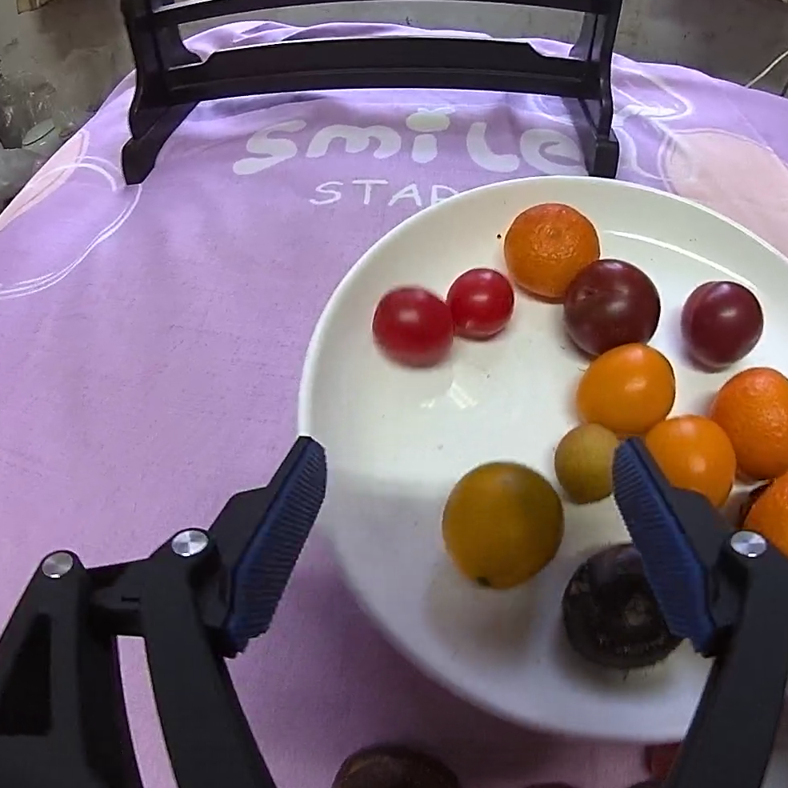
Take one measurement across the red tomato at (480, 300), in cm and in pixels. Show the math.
Actual size ≈ 3.0 cm
Edges: (480, 268), (480, 339)
Size in the image = 339 − 268 = 71 px
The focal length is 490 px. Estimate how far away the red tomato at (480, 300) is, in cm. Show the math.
Depth = focal length × actual size ÷ size in the image = 490 × 3.0 ÷ 71 = 20.7 cm
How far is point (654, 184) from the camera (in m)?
0.311
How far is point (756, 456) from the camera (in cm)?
15.6
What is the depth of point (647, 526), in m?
0.090
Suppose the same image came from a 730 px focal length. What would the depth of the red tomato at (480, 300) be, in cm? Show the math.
Depth = focal length × actual size ÷ size in the image = 730 × 3.0 ÷ 71 = 30.8 cm
